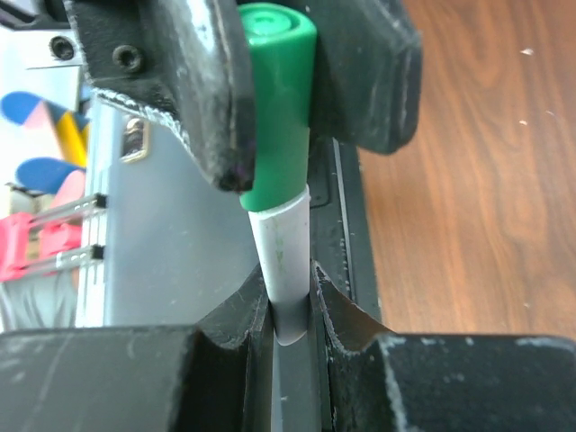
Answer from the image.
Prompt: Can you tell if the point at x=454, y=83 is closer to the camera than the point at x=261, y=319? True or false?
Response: False.

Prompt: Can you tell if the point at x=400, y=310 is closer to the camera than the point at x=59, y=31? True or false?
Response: False.

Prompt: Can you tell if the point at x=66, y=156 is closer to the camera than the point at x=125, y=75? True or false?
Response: False.

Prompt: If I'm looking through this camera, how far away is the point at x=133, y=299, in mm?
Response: 649 mm.

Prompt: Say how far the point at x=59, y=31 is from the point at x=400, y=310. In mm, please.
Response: 414 mm.

